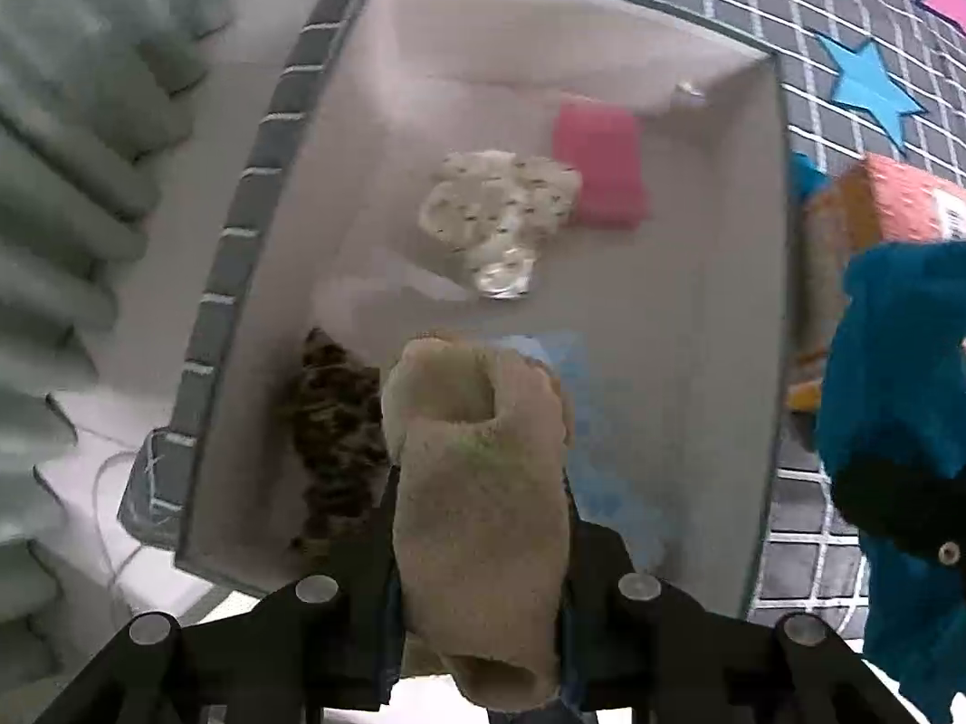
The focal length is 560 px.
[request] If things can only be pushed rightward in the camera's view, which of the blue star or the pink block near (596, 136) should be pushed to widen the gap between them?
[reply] The blue star.
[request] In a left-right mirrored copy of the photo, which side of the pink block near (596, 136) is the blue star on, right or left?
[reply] Left.
